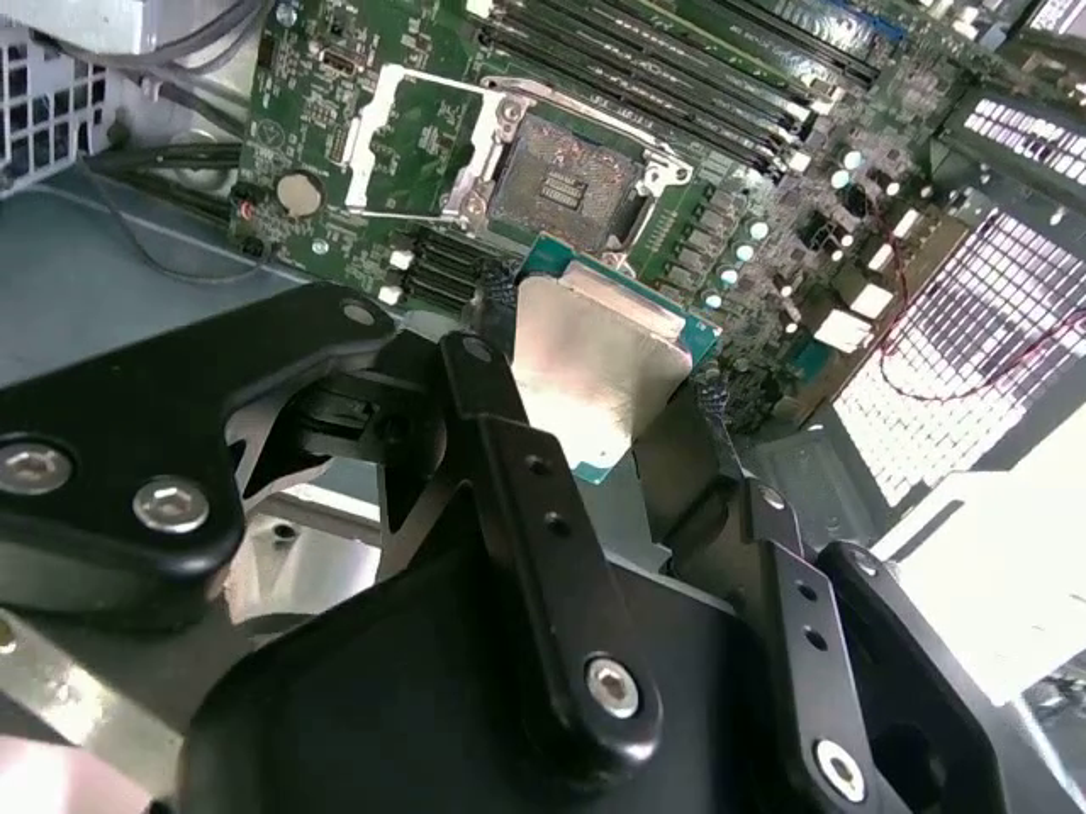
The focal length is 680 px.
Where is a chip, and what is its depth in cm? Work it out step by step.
Pixel: (564, 185)
Edge pixels: (506, 165), (621, 209)
Size in pixels = √((621 - 506)² + (209 - 165)²) = 123 px
Physical size ≈ 5.7 cm
Depth = focal length · physical size / size in pixels = 680 · 5.7 / 123 = 31.5 cm
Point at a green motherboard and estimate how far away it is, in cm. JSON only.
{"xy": [730, 151], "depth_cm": 30.0}
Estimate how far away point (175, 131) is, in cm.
32.0
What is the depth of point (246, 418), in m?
0.081
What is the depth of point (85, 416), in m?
0.065
